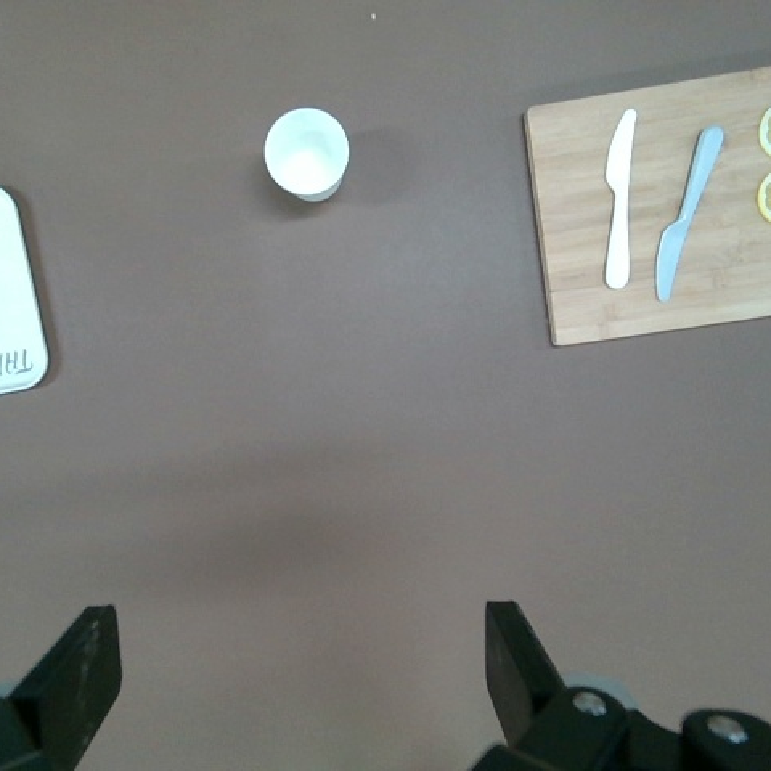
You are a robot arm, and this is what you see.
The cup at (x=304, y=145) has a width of 7.7 cm.
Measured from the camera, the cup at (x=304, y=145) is 58.6 cm away.
